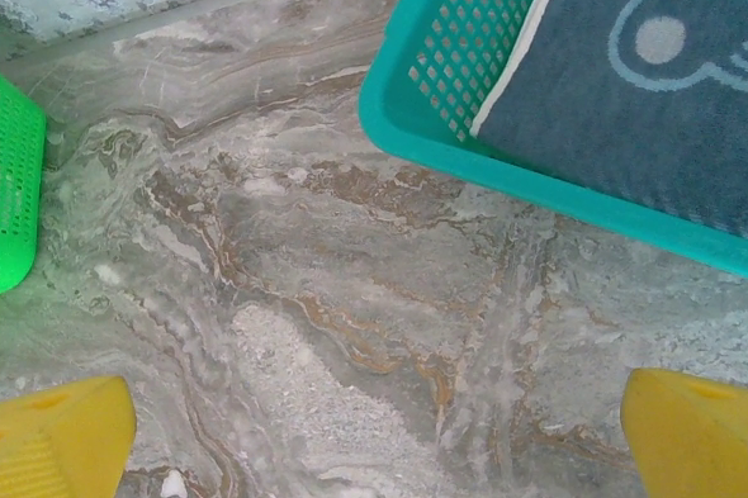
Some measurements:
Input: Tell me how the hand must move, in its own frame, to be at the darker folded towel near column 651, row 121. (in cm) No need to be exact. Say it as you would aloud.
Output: fifteen centimetres to the right / zero centimetres up / nineteen centimetres forward
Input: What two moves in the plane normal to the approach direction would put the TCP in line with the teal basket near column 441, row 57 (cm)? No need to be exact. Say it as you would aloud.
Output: four centimetres to the right / three centimetres up
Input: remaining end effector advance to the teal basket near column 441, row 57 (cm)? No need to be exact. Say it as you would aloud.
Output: twenty-three centimetres
